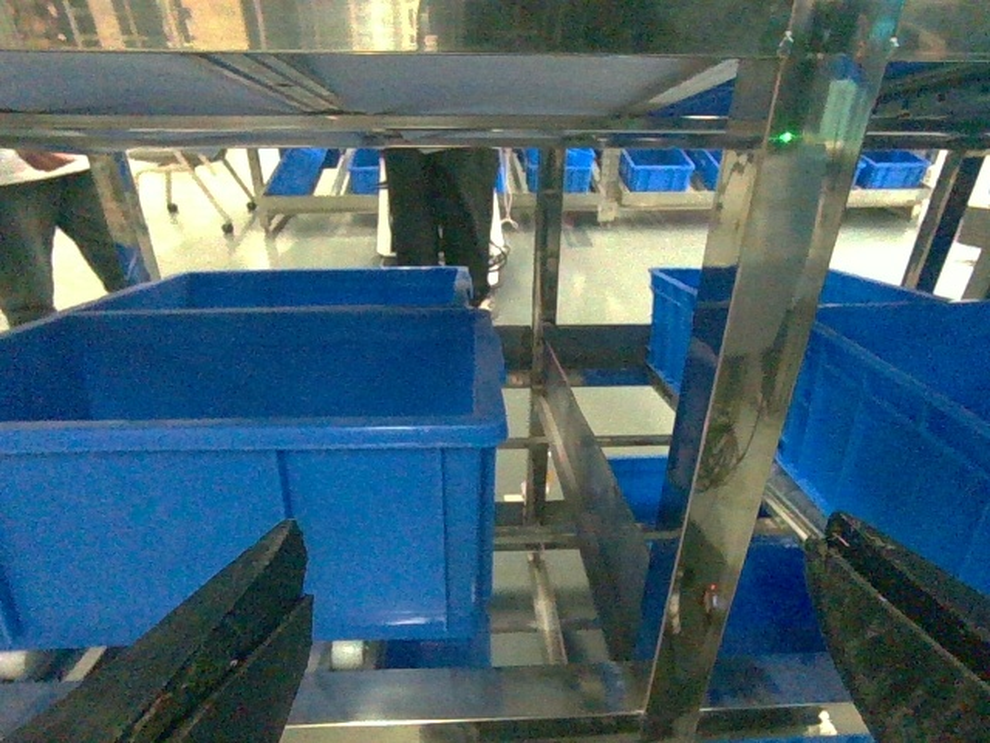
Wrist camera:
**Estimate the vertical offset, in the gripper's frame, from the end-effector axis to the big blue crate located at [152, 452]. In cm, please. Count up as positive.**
-15.6

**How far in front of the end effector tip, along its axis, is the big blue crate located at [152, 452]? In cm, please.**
23.1

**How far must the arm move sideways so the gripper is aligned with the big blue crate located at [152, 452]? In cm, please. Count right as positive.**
-22.4

